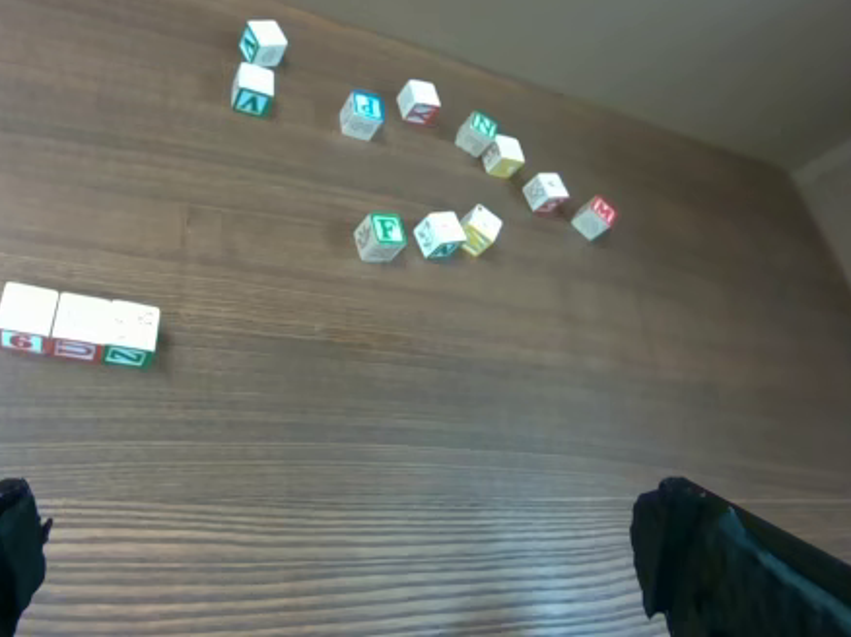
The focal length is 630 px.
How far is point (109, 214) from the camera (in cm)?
45.2
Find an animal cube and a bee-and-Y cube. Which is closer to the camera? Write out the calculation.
Animal cube: at (28, 303), depth ≈ 36.9 cm
Bee-and-Y cube: at (546, 193), depth ≈ 64.8 cm
Depths: 36.9 < 64.8
Answer: animal cube
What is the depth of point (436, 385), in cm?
50.5
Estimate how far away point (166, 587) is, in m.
0.36
